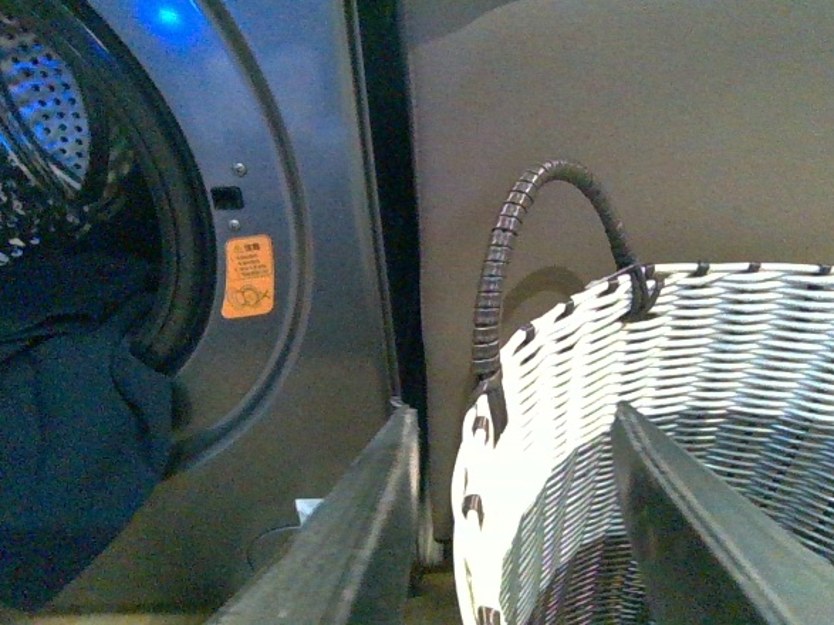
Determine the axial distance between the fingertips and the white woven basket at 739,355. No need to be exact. 237 mm in the pointing direction.
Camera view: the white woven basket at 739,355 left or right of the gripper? The white woven basket at 739,355? right.
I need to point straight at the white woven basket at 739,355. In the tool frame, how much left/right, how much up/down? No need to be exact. The gripper should go 186 mm to the right and 162 mm down.
